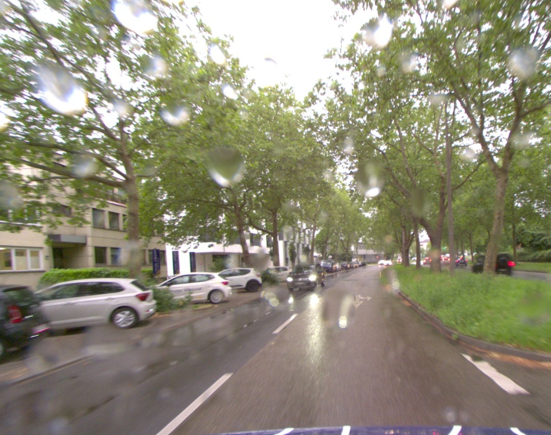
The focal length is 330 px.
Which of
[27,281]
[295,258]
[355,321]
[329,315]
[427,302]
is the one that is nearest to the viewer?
[427,302]

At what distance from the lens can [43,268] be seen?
24.3 m

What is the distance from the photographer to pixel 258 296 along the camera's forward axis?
1800 centimetres

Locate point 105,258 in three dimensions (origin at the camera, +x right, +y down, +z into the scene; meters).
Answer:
(-12.34, 3.33, 28.24)

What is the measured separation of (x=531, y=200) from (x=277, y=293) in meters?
28.8

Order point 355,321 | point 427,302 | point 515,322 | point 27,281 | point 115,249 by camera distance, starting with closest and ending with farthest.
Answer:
point 515,322 → point 427,302 → point 355,321 → point 27,281 → point 115,249

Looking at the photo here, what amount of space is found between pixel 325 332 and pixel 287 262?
60862mm

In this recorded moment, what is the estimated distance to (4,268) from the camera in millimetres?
24876

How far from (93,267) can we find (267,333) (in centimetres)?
2266

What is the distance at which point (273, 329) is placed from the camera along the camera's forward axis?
8.27 metres

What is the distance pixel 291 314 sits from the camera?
10.5 meters

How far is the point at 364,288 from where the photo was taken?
18712mm

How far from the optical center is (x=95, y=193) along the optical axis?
1756 cm

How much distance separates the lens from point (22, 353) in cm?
724

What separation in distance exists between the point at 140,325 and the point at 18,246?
15726 mm

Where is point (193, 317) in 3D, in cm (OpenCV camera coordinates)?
(-271, 355, 1200)

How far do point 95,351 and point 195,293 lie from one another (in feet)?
22.6

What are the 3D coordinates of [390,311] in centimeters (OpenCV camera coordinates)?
(375, 300, 977)

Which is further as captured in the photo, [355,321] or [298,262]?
[298,262]

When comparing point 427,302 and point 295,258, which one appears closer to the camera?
point 427,302

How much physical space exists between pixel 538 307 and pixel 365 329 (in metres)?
3.81

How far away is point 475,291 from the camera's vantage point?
7.63 m
